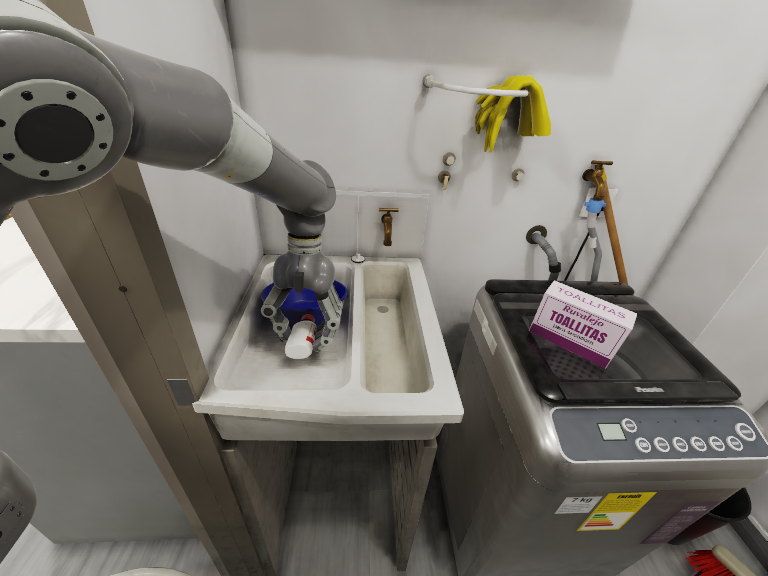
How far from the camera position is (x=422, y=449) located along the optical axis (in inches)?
28.34

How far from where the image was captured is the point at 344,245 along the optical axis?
99.1cm

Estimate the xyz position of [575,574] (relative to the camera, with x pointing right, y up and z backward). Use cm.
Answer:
(51.9, -77.6, -92.5)

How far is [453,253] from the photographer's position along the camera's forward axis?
3.391 feet

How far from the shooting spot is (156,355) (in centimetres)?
50.8

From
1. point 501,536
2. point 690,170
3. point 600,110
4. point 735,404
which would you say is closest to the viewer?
point 735,404

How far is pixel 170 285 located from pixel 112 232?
103 millimetres

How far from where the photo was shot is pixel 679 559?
45.72 inches

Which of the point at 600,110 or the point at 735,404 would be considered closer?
the point at 735,404

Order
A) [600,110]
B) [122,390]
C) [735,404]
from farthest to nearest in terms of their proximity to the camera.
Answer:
[600,110] > [735,404] > [122,390]

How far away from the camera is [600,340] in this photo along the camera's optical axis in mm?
671

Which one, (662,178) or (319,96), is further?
(662,178)

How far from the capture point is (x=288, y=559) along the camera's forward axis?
1098 millimetres

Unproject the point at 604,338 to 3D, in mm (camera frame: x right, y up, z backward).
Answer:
(429, -98, -665)

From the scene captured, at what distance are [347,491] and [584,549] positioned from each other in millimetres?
787

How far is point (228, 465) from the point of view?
0.696 meters

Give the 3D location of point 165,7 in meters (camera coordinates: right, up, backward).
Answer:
(-0.307, 0.394, -0.480)

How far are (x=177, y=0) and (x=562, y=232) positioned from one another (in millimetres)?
1013

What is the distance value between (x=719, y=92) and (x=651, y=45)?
231mm

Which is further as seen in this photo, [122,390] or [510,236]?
[510,236]

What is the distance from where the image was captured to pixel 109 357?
0.506m

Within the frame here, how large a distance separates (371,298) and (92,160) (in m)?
0.850

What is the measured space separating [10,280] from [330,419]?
0.767 meters
